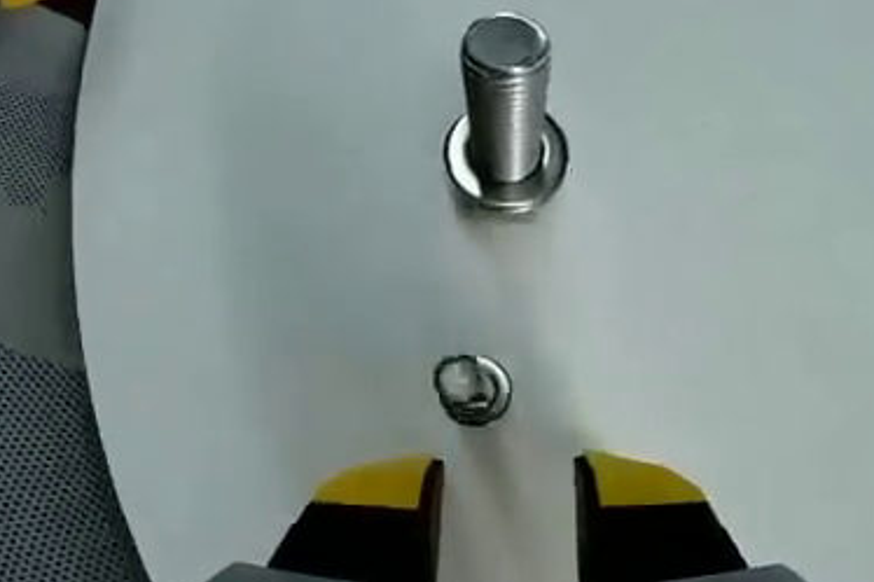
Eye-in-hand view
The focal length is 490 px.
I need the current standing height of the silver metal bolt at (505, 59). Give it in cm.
roughly 6.8 cm
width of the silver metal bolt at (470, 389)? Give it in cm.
roughly 2.2 cm
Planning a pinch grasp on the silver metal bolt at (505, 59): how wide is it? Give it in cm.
roughly 1.9 cm
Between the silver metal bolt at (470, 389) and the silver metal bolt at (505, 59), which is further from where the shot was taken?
the silver metal bolt at (470, 389)
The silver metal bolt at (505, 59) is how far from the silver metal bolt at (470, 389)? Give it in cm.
roughly 9.1 cm
